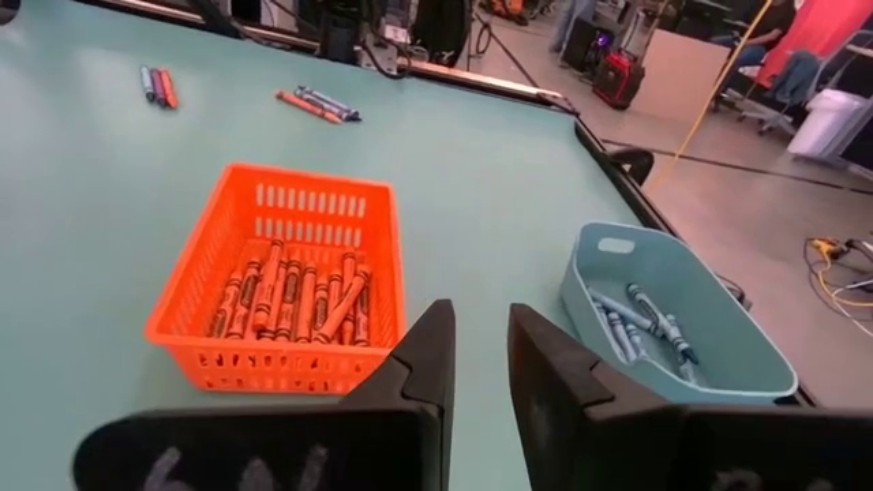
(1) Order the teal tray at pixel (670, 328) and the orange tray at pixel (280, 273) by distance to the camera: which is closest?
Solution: The orange tray
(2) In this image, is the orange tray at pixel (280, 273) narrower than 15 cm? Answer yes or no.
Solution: Yes
